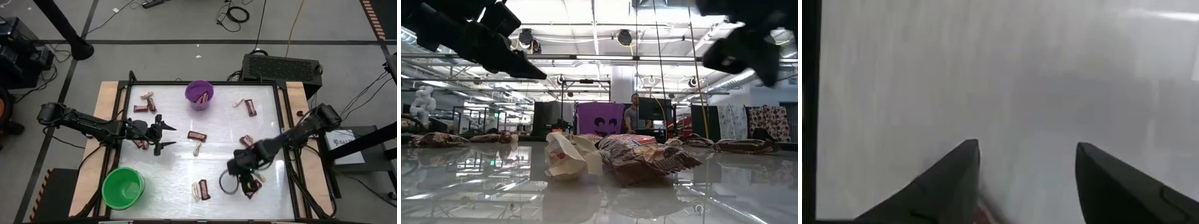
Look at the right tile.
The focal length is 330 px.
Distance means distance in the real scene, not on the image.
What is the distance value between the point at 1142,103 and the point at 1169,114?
1.4cm

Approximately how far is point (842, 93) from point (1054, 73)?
0.487ft

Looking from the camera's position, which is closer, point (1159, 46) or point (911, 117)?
point (1159, 46)

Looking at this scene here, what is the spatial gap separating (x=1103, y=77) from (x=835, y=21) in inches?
7.09

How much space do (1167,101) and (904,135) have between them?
0.160 metres

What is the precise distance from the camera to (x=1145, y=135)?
0.567 ft

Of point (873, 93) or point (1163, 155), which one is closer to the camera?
point (1163, 155)

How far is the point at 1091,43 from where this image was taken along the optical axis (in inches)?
6.84

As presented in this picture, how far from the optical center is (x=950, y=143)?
0.208 metres

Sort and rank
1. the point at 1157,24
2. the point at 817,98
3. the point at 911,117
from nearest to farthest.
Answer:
the point at 1157,24 < the point at 911,117 < the point at 817,98

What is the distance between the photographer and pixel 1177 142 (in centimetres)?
16.9

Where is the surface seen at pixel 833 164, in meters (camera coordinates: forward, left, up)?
(0.240, 0.123, -0.038)

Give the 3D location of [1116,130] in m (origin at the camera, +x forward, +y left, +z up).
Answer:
(0.177, -0.063, -0.010)

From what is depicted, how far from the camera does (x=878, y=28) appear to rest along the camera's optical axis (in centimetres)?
21.1

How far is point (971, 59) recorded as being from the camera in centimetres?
19.6

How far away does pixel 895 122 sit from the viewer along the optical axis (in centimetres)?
21.9

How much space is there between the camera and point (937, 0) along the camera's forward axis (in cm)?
19.6

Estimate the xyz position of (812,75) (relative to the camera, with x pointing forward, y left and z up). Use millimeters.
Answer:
(234, 136, 26)

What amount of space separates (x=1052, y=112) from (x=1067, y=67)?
0.086 feet

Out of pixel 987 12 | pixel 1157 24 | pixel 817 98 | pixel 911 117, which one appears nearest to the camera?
pixel 1157 24

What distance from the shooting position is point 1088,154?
9.5 centimetres

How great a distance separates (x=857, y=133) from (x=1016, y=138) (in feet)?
0.379
